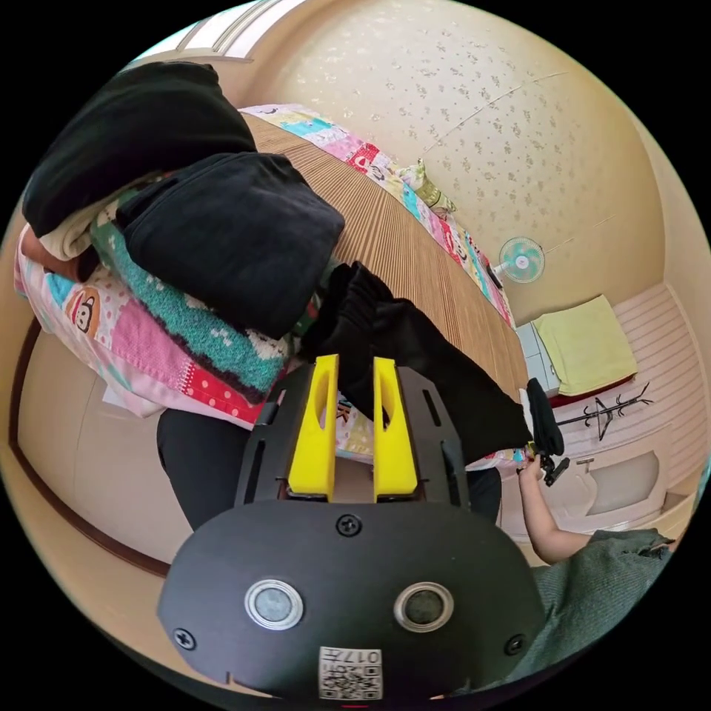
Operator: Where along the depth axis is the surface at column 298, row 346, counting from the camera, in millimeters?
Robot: Roughly 287 millimeters from the viewpoint.
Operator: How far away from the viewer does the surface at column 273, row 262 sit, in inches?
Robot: Somewhere near 7.0 inches.
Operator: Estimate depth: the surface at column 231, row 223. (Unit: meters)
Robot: I'd say 0.150 meters.
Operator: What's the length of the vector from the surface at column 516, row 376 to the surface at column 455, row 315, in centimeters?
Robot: roughly 68.3 centimeters
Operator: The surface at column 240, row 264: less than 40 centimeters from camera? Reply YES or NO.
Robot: YES
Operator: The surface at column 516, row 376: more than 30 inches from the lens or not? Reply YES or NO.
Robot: YES
